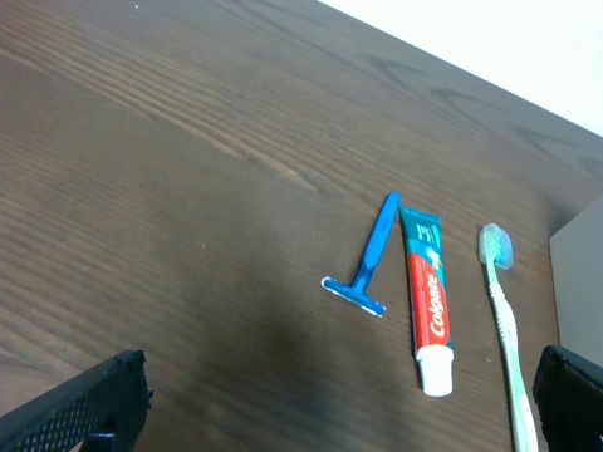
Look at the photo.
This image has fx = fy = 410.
distance from camera to the spot at pixel (356, 298) (centimetres):
25.9
the spot at pixel (1, 96) z distance from camera (centimetres):
29.1
the spot at pixel (206, 291) depth value (centimetres):
24.0
the spot at pixel (161, 103) range from camera (centimetres):
33.1
the spot at pixel (271, 172) z-depth (centimetres):
31.6
the spot at pixel (483, 167) camera range (centimetres):
40.5
range the spot at pixel (271, 172) to the spot at pixel (356, 298) (centimetres):
11.9
